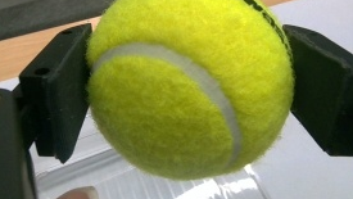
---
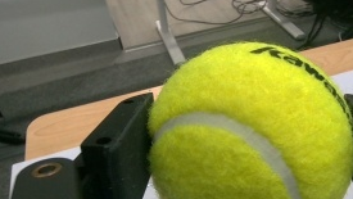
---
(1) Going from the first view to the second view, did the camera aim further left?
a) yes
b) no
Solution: a
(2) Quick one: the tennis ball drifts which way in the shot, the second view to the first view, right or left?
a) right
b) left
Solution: b
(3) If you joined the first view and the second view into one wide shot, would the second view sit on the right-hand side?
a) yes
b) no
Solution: b
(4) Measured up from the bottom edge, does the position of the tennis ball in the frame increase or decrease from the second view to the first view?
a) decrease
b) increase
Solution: b
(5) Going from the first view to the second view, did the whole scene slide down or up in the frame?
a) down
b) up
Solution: a
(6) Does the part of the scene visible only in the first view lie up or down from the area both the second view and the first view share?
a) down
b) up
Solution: a
